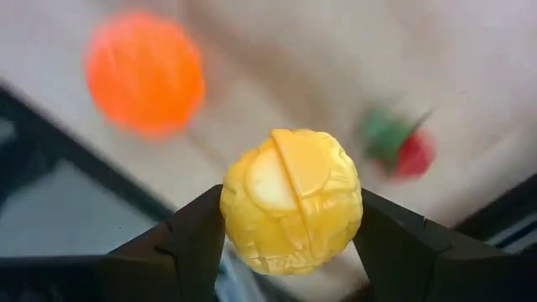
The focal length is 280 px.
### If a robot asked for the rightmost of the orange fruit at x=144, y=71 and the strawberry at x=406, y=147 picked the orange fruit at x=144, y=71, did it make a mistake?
yes

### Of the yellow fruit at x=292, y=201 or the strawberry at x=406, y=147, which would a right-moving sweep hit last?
the strawberry

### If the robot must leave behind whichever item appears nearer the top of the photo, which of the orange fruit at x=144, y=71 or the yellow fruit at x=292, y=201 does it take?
the yellow fruit

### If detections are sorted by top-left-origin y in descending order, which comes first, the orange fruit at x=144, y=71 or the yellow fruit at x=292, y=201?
the yellow fruit

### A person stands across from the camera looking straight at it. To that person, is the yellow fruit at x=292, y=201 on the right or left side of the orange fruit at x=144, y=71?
left

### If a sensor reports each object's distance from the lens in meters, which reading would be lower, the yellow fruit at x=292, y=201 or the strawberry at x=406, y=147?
the yellow fruit

